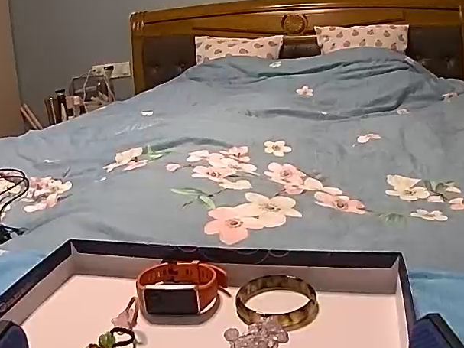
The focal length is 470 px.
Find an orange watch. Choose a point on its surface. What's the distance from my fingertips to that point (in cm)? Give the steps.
Where the fingertips would meet: at (220, 323), depth ≈ 12.9 cm
Orange watch: at (173, 287), depth ≈ 34.7 cm
Ahead = object depth − fingertip depth = 34.7 − 12.9 = 21.8 cm
Right of the fingertips ≈ -3.3 cm
Down from the fingertips ≈ 3.3 cm
Distance = √(ahead² + right² + down²) = √(21.8² + (-3.3)² + 3.3²) = 22.3 cm
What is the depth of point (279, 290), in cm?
37.6
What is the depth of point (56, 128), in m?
1.517
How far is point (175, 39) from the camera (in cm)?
238.7
